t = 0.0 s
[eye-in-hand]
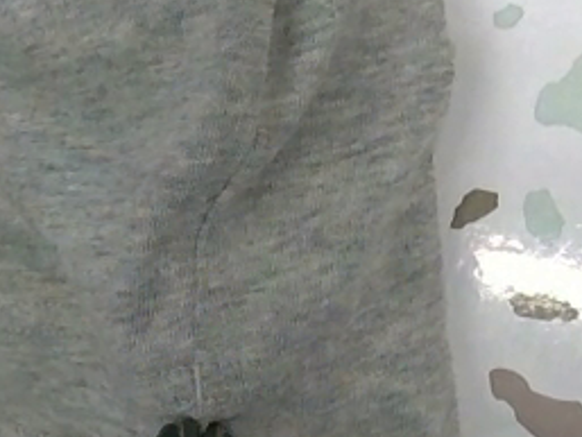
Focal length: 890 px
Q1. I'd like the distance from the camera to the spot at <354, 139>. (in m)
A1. 0.170 m

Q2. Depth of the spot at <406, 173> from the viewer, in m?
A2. 0.172 m

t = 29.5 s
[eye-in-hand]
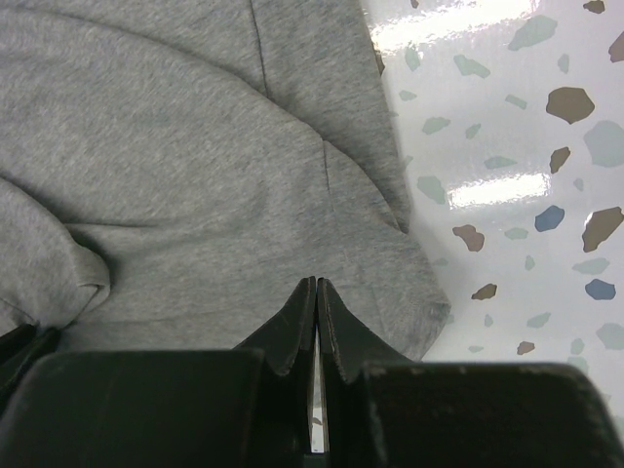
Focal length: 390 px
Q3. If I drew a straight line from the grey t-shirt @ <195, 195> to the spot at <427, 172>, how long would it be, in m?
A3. 0.141 m

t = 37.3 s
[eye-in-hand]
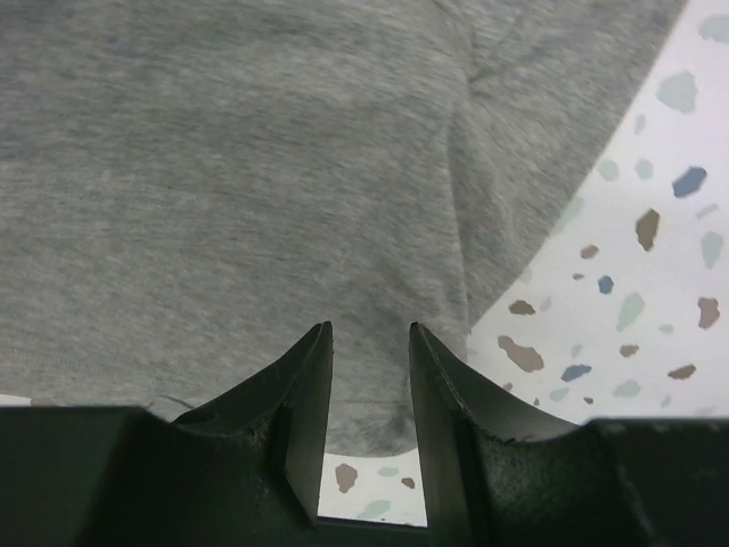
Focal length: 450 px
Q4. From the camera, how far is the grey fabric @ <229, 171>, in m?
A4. 0.171 m

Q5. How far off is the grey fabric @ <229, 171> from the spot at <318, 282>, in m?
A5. 0.058 m

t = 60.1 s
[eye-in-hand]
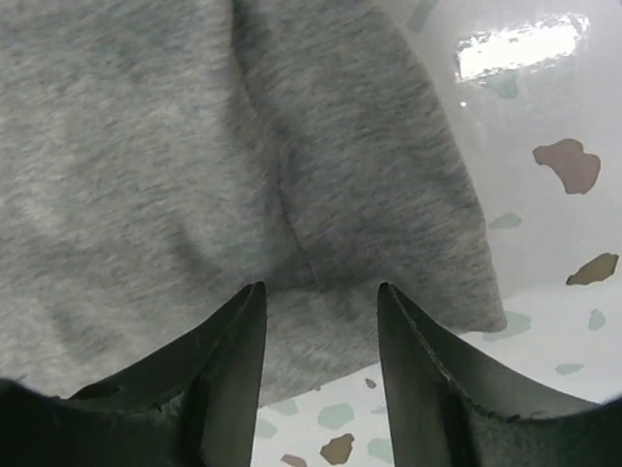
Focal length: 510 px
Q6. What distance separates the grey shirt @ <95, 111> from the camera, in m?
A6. 0.130 m

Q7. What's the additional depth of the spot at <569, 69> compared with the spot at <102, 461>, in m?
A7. 0.070 m

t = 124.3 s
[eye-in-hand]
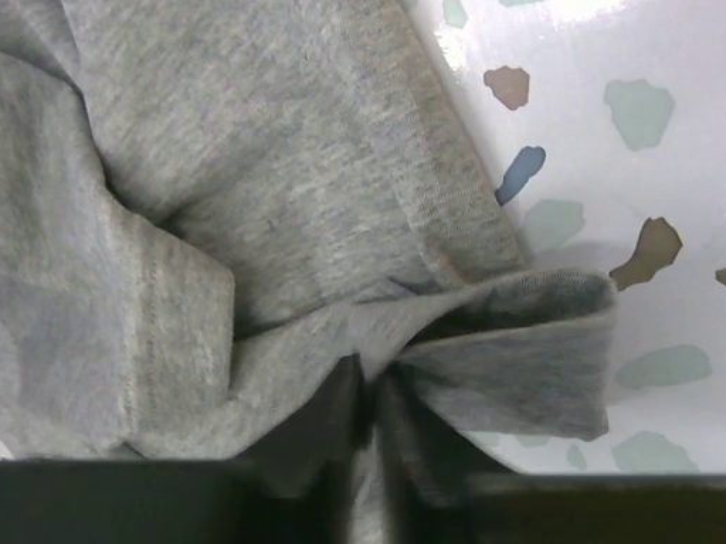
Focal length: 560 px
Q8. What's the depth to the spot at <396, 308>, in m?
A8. 0.146 m

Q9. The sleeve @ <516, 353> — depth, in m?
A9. 0.130 m

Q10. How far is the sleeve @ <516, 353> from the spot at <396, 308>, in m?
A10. 0.033 m

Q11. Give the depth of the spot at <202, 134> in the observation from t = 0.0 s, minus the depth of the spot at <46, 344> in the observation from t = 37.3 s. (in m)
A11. -0.032 m

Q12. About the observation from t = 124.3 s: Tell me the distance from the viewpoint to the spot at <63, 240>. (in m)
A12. 0.184 m

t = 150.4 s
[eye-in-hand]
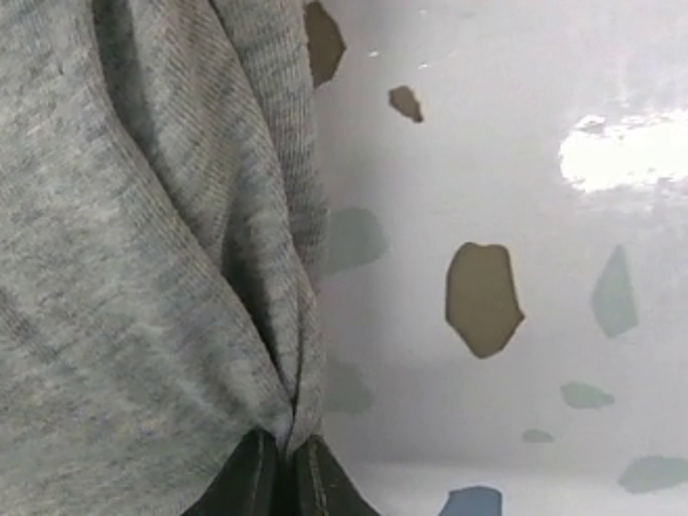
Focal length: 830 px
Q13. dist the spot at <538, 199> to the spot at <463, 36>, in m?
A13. 0.027 m

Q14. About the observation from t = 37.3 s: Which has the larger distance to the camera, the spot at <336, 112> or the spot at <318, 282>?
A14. the spot at <318, 282>

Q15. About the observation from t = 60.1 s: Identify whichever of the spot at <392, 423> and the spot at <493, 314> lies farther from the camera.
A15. the spot at <493, 314>

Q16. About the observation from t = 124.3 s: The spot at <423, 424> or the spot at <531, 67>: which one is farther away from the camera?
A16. the spot at <531, 67>

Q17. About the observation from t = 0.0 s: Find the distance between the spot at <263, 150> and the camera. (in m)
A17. 0.165 m

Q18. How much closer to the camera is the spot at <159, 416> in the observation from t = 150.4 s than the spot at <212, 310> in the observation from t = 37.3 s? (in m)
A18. 0.051 m

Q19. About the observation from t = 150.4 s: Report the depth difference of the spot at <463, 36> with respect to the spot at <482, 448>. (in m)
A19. -0.026 m

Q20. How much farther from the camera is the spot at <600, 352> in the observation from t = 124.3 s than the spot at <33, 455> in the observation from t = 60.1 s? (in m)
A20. 0.090 m

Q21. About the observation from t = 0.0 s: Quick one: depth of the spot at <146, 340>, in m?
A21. 0.170 m

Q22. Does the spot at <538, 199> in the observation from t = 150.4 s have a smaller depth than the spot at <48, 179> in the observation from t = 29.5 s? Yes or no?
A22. yes

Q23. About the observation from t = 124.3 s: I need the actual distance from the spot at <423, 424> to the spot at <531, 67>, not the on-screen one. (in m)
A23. 0.080 m

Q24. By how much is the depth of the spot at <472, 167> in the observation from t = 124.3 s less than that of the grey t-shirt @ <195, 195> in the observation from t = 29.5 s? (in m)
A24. 0.109 m

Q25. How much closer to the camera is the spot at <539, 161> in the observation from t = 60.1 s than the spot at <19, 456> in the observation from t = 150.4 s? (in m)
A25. 0.020 m

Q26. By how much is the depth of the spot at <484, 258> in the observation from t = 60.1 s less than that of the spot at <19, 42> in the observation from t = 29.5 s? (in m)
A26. 0.090 m

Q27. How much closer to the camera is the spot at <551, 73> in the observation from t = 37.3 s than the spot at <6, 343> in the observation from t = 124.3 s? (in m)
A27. 0.082 m

